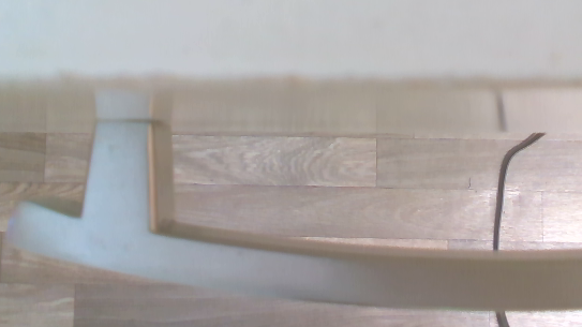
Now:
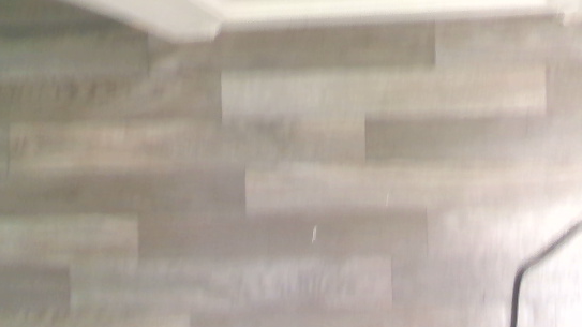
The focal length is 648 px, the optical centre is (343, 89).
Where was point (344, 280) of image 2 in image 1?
[328, 161]
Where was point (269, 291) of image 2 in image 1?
[251, 168]
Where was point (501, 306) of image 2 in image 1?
[486, 195]
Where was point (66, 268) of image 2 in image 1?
[45, 134]
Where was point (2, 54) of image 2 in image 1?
out of view
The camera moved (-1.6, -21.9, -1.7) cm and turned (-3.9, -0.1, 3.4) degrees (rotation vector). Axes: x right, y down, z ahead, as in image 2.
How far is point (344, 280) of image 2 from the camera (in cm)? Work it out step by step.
Match in image 1: (328, 161)
Lens distortion: small
Without the rotation = (328, 161) rotated by (3.9, 0.1, -3.4) degrees = (332, 117)
Parallax in y = 117 − 280 = -163 px
Pixels from centre = 117 − 89 = 28 px
Depth = (focal length × move down − pixels from centre × move ahead) ÷ parallax = (648 × (-21.9) − 28 × (-1.7)) ÷ (-163) = (-14191.2 − (-47.6)) ÷ (-163) = -14143.6 ÷ (-163) = 86.8 cm
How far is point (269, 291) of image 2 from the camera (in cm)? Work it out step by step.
Match in image 1: (251, 168)
Lens distortion: small
Without the rotation = (251, 168) rotated by (3.9, 0.1, -3.4) degrees = (256, 129)
Parallax in y = 129 − 291 = -162 px
Pixels from centre = 129 − 89 = 40 px
Depth = (focal length × move down − pixels from centre × move ahead) ÷ parallax = (648 × (-21.9) − 40 × (-1.7)) ÷ (-162) = (-14191.2 − (-68)) ÷ (-162) = -14123.2 ÷ (-162) = 87.2 cm
